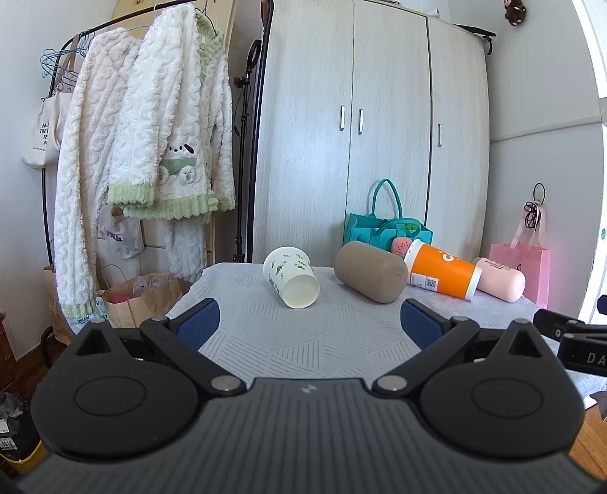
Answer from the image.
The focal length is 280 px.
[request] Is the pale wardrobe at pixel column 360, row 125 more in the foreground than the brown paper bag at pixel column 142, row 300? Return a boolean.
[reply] False
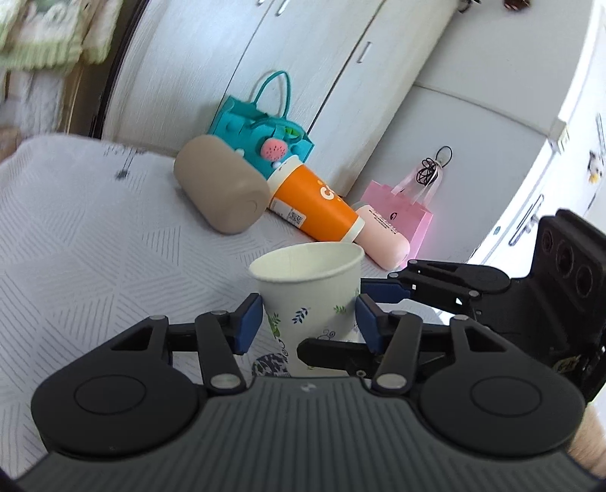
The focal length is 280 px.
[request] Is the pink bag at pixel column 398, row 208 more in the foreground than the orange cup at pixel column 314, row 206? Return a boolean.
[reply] False
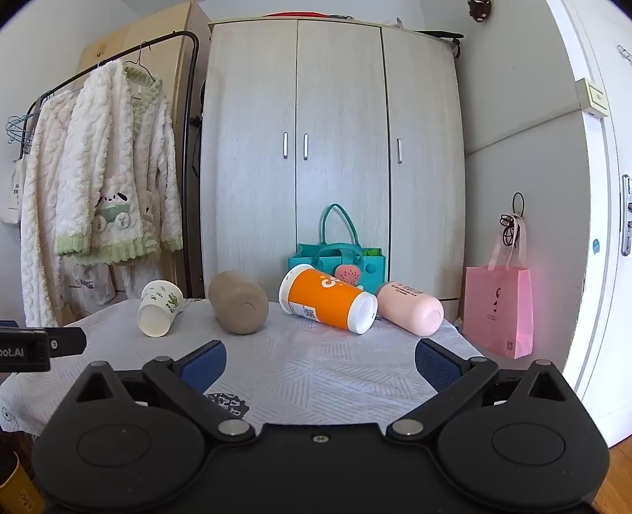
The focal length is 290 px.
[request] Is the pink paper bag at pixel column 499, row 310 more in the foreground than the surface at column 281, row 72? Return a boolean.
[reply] True
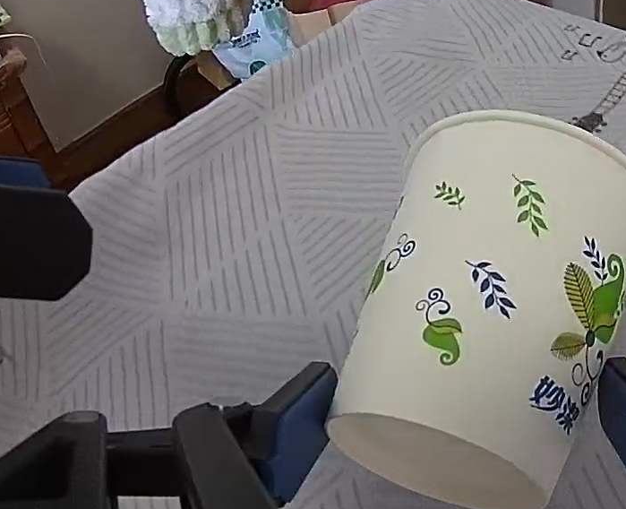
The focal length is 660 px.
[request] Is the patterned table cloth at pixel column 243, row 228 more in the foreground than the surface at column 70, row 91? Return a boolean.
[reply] True
